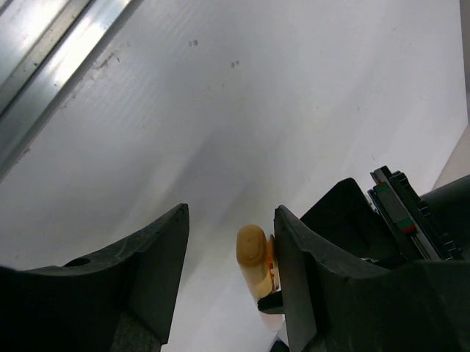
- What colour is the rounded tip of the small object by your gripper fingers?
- Orange
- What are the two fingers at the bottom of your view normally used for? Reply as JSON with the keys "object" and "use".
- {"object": "gripper fingers", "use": "grasping and holding objects"}
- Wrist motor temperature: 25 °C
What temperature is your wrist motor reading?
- 25 °C
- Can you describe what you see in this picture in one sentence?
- My gripper fingers are over a pale surface, with a small object with a rounded orange tip by them, a dark object with red and green bands on the right, and a metal rail in the top left corner.
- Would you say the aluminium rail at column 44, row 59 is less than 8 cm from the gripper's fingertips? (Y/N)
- N
